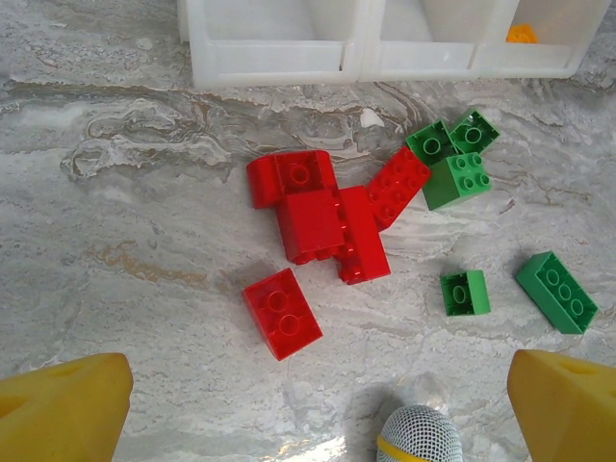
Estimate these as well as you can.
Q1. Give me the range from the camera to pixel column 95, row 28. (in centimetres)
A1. approximately 26.0 centimetres

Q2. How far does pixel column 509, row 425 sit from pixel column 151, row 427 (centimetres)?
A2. approximately 25.7 centimetres

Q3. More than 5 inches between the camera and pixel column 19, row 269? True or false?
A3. true

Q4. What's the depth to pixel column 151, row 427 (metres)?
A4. approximately 0.215 metres

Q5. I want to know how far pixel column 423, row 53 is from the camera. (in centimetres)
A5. approximately 29.3 centimetres

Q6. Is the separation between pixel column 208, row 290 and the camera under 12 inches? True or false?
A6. true

